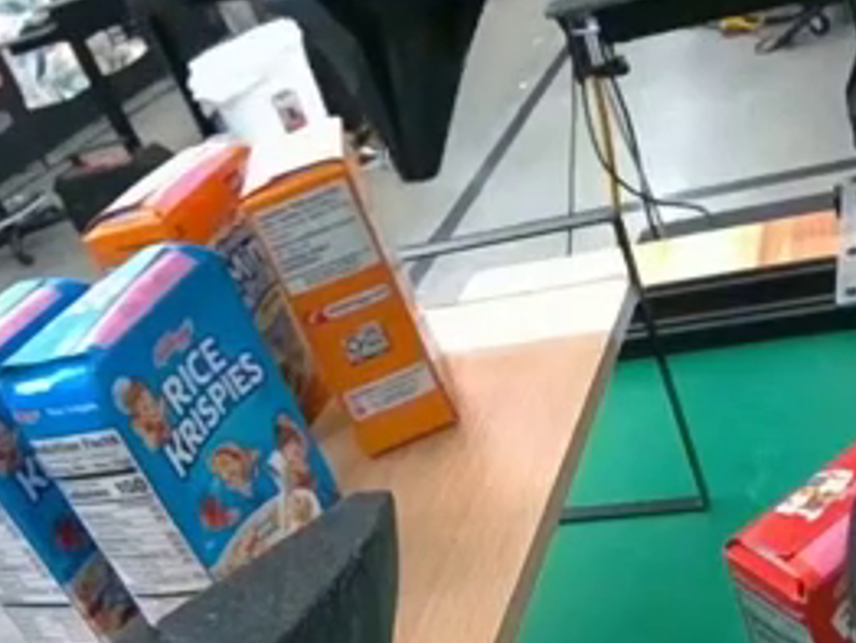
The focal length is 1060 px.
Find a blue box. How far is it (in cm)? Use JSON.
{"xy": [145, 390], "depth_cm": 31.3}
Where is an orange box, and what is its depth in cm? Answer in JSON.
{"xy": [181, 200], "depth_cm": 42.1}
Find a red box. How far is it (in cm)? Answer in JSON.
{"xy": [785, 556], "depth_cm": 34.5}
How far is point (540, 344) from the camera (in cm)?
47.7
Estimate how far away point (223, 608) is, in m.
0.077
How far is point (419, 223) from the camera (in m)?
3.481
